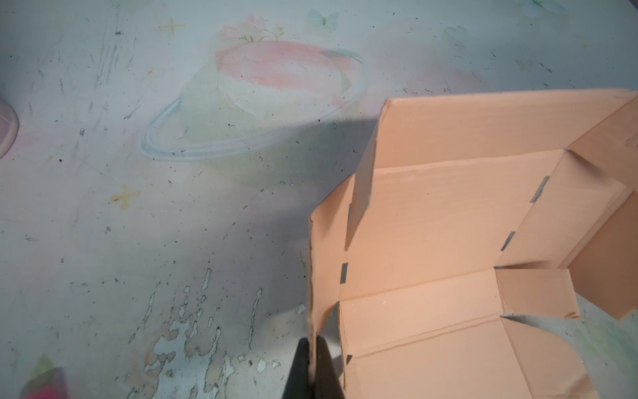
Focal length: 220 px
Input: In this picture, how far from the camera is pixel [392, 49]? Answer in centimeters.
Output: 30.1 cm.
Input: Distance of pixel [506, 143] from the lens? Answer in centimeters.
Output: Pixel [506, 143] sits about 12.5 cm away.
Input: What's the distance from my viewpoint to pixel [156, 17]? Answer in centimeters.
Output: That's 27.5 cm.
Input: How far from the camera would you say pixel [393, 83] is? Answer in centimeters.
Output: Around 28.1 cm.
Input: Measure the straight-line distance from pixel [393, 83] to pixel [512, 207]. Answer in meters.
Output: Looks like 0.198 m.
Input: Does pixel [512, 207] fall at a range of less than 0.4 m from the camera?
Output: Yes.
